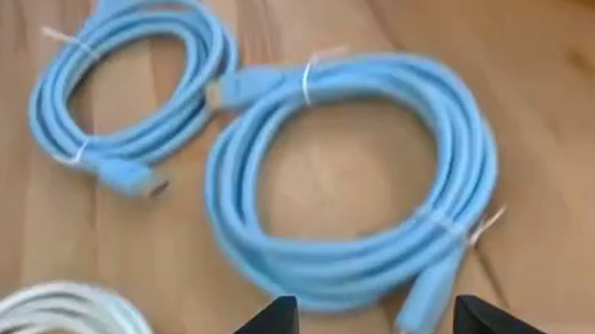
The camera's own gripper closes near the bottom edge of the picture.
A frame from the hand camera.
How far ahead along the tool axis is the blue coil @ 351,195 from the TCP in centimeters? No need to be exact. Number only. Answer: 13
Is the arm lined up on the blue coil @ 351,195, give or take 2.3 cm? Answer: yes
